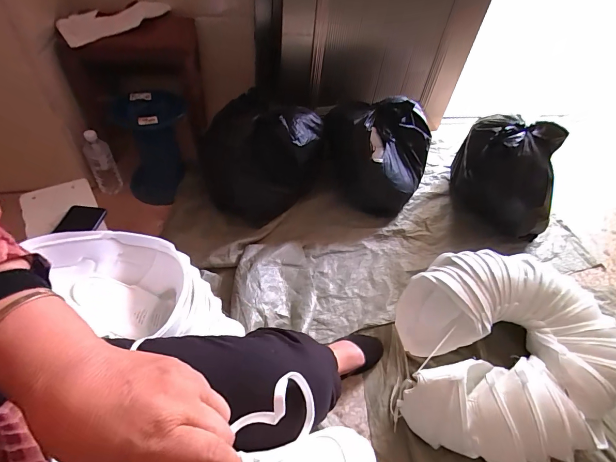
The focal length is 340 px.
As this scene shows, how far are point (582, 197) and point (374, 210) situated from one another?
919 mm

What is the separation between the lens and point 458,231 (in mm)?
1177

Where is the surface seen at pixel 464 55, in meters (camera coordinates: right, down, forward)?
(0.627, -0.704, 1.378)

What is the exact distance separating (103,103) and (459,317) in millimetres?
1149

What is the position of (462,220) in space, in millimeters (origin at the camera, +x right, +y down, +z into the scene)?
(528, -36, 1176)

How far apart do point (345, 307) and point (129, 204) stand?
2.480ft

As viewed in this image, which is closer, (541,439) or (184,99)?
(541,439)

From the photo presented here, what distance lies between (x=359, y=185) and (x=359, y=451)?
0.874 m

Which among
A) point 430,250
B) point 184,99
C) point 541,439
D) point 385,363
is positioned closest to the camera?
point 541,439

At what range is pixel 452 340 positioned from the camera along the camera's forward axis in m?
0.837

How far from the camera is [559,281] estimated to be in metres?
0.843

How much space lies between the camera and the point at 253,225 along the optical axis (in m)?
1.068

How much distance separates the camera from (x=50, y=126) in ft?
2.868

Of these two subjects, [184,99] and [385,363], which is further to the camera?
[184,99]

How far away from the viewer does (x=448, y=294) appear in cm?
86.5

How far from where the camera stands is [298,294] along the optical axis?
0.946m

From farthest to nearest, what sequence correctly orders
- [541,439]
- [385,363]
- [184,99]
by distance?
[184,99], [385,363], [541,439]

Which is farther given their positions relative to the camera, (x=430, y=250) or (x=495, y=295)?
(x=430, y=250)

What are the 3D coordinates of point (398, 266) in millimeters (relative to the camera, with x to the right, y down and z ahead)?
(275, 109, 1043)

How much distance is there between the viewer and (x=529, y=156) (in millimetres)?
1032

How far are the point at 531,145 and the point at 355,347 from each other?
0.809 meters

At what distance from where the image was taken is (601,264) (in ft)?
3.810

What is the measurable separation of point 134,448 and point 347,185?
3.193 ft
